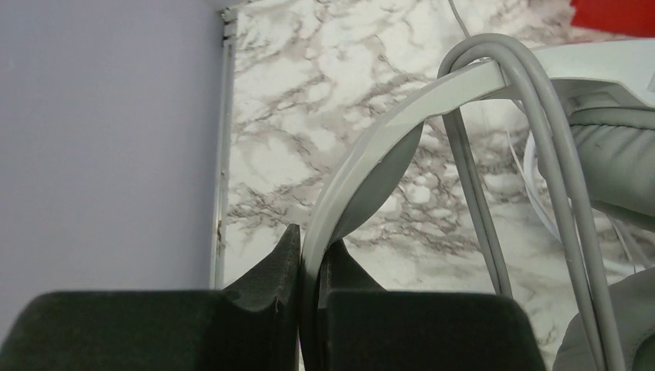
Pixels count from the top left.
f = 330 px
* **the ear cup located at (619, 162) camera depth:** 9.6 centimetres
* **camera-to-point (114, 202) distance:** 41.6 centimetres
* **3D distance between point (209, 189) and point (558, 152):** 54.3 centimetres
